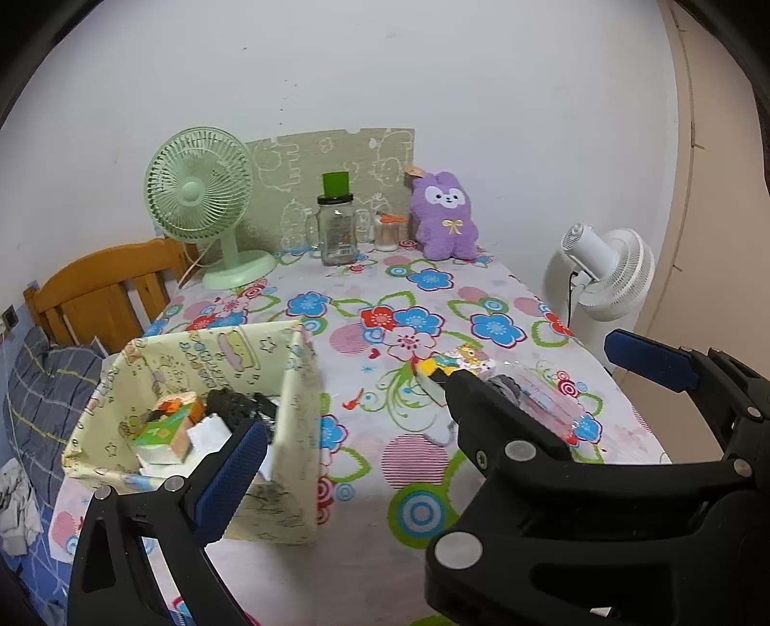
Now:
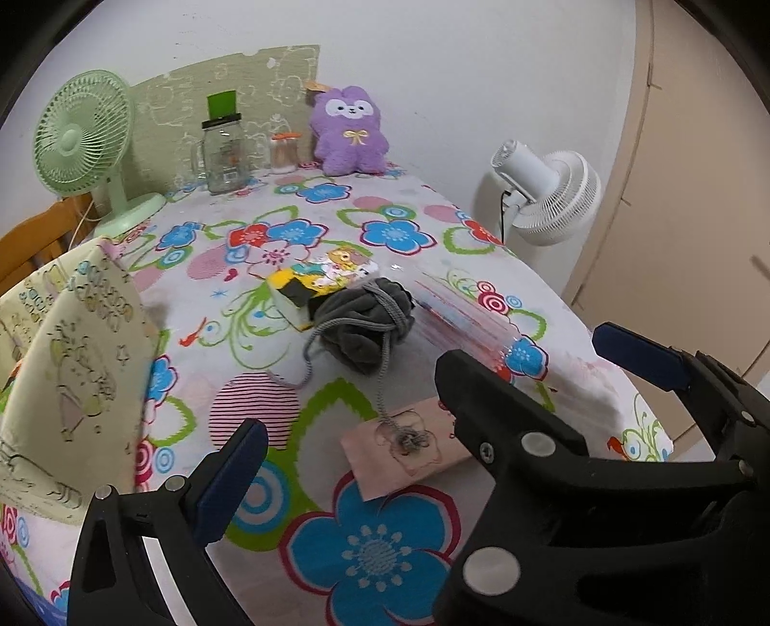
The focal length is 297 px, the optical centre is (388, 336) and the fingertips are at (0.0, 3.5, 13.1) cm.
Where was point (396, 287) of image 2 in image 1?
[511, 382]
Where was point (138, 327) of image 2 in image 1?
[318, 393]
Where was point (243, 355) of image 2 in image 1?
[401, 421]
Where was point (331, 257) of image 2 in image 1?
[461, 352]
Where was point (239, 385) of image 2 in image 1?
[402, 442]
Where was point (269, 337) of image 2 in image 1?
[420, 409]
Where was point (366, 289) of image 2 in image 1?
[493, 383]
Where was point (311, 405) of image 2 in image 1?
[456, 458]
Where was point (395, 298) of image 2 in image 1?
[512, 390]
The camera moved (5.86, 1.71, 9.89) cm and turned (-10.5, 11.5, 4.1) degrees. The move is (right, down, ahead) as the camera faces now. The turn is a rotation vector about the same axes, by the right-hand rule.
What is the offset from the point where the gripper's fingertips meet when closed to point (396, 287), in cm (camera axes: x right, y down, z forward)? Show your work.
Match in image 1: (511, 382)
Lens distortion: too large to triangulate
Depth ≈ 18.4 cm
Right of the camera = (x - centre x) × depth / focal length = (396 - 388) × 18.4 / 297 = 0.5 cm
Down from the camera = (y - centre y) × depth / focal length = (287 - 336) × 18.4 / 297 = -3.0 cm
Offset = (right, down, depth) - fingertips = (0.5, -3.0, 18.4) - (0.0, 3.5, 13.1) = (0.5, -6.5, 5.3) cm
Between the fingers? no
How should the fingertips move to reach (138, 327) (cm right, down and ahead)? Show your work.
Match in image 1: (318, 393)
Lens distortion: too large to triangulate
Depth ≈ 15.1 cm
Right of the camera ≈ -17.2 cm
Down from the camera ≈ -0.7 cm
Offset = (right, down, depth) - fingertips = (-17.2, -0.7, 15.1) - (0.0, 3.5, 13.1) = (-17.2, -4.2, 2.0) cm
Between the fingers? no
